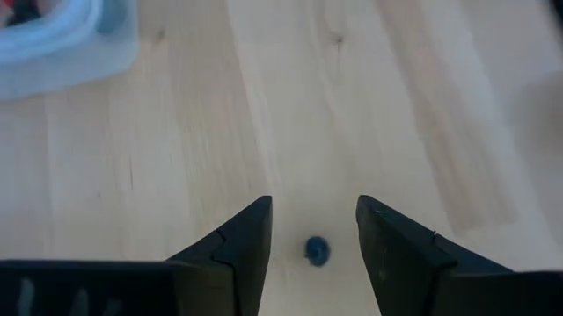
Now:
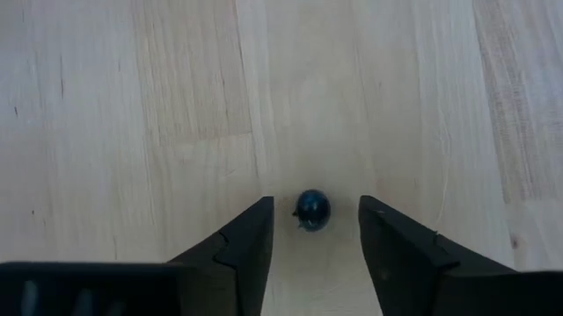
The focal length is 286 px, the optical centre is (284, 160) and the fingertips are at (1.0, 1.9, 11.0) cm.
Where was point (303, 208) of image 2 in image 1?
[309, 249]
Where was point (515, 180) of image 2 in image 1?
[457, 216]
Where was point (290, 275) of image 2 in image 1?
[303, 303]
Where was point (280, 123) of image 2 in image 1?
[287, 187]
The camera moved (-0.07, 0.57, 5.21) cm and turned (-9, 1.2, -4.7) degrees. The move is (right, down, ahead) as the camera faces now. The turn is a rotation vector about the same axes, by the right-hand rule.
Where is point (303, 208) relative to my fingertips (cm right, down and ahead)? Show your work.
Match in image 1: (309, 249)
Lens distortion: small
Without the rotation = (309, 249) rotated by (9, -1.2, 4.7) degrees = (297, 203)
Parallax in x = 297 - 303 = -6 px, too small to triangulate
Depth by eye ~ 11.2 cm
Right of the camera = (x - centre x) * depth / focal length = (303 - 284) * 11.2 / 286 = 0.7 cm
Down from the camera = (y - centre y) * depth / focal length = (208 - 160) * 11.2 / 286 = 1.9 cm
From the fingertips = (right, down, depth) - fingertips = (0.7, 1.9, 11.2) - (1.0, 1.9, 11.0) = (-0.3, 0.0, 0.2) cm
Between the fingers? yes
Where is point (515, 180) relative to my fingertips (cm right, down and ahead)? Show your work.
Match in image 1: (457, 216)
Lens distortion: small
Without the rotation = (457, 216) rotated by (9, -1.2, 4.7) degrees = (442, 183)
Parallax in x = 442 - 515 = -73 px
Pixels from centre = 442 - 284 = 158 px
Depth = (focal length * move right - pixels from centre * move ahead) / parallax = (286 * (-0.07) - 158 * 5.21) / (-73) = (-20.02 - 823.18) / (-73) = -843.2 / (-73) = 11.6 cm
Right of the camera ~ 9.6 cm
Down from the camera ~ 0.8 cm
From the fingertips = (right, down, depth) - fingertips = (9.6, 0.8, 11.6) - (1.0, 1.9, 11.0) = (8.6, -1.1, 0.6) cm
Between the fingers? no
